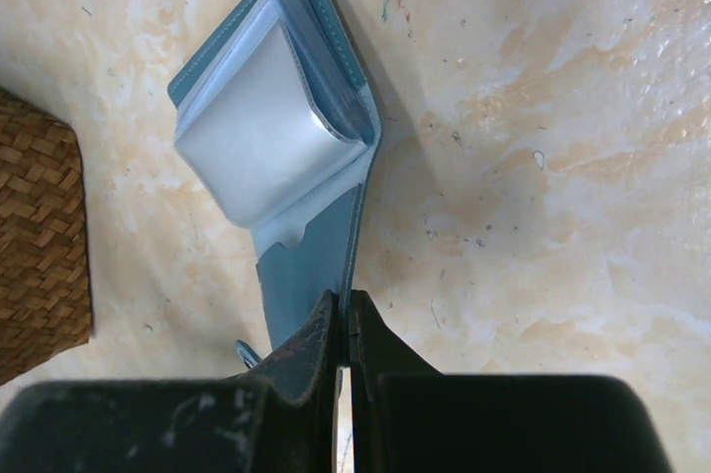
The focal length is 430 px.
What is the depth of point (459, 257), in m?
0.18
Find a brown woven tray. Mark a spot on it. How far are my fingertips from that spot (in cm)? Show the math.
Where the fingertips would meet: pixel (349, 297), depth ≈ 14.9 cm
Brown woven tray: pixel (15, 282), depth ≈ 27.0 cm
Forward = object depth - fingertip depth = 27.0 - 14.9 = 12.1 cm
Right of the fingertips ≈ -21.7 cm
Down from the fingertips ≈ 0.8 cm
Straight-line distance = √(forward² + right² + down²) = √(12.1² + (-21.7)² + 0.8²) = 24.9 cm
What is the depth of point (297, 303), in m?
0.18
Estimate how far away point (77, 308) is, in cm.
32.3
